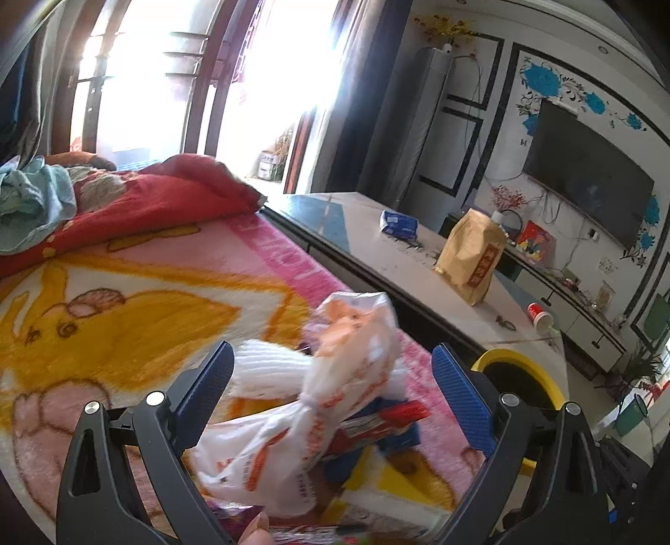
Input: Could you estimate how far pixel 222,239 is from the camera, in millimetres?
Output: 375 millimetres.
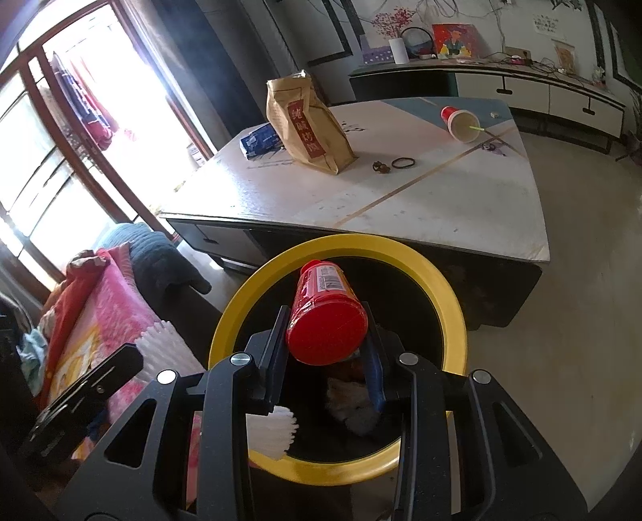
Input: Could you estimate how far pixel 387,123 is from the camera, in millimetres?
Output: 644 millimetres.
